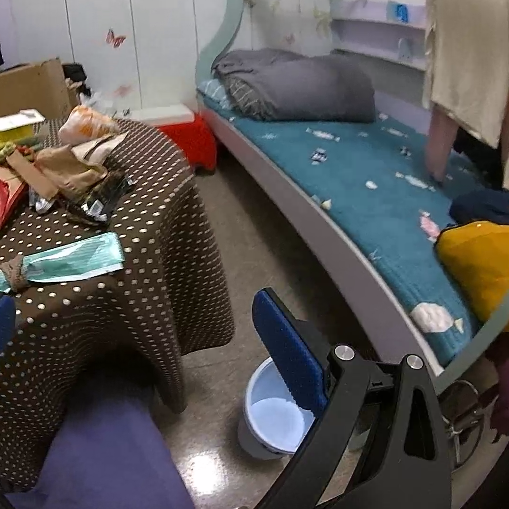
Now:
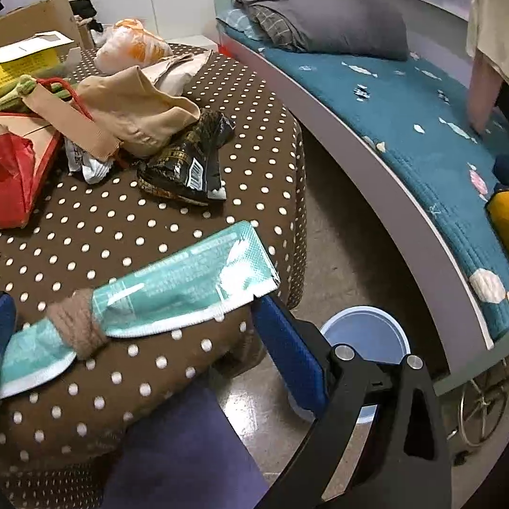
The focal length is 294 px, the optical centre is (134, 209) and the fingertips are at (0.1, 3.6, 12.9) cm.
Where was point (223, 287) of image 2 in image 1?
[92, 263]
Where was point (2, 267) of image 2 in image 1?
out of view
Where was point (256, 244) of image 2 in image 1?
[116, 244]
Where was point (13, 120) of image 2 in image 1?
out of view
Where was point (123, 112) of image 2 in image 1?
[61, 171]
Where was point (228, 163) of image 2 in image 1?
[122, 205]
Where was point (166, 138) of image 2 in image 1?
[84, 188]
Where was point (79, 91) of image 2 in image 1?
[38, 157]
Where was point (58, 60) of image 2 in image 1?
[33, 132]
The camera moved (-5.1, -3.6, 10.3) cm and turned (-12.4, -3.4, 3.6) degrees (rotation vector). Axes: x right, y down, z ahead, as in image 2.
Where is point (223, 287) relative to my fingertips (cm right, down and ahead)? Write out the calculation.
Same point in image 1: (92, 263)
Lens distortion: small
With the camera's turn undone = (92, 263) rotated by (12.4, 3.4, -3.6) degrees = (112, 201)
Disparity in x = 112 - 223 = -111 px
Pixels from centre = 112 - 134 = -22 px
Depth = (focal length * move right - pixels from centre * move ahead) / disparity = (294 * (-5.1) - (-22) * 10.3) / (-111) = (-1499.4 - (-226.6)) / (-111) = -1272.8 / (-111) = 11.5 cm
Right of the camera ~ 3.7 cm
Down from the camera ~ 3.2 cm
Offset = (right, down, depth) - fingertips = (3.7, 3.2, 11.5) - (0.1, 3.6, 12.9) = (3.6, -0.4, -1.4) cm
Between the fingers? maybe
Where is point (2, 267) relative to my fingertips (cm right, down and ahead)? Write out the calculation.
Same point in image 1: out of view, so can't triangulate
Depth ~ 14.3 cm
Right of the camera ~ -7.0 cm
Down from the camera ~ 3.0 cm
Offset = (right, down, depth) - fingertips = (-7.0, 3.0, 14.3) - (0.1, 3.6, 12.9) = (-7.1, -0.6, 1.4) cm
Between the fingers? no
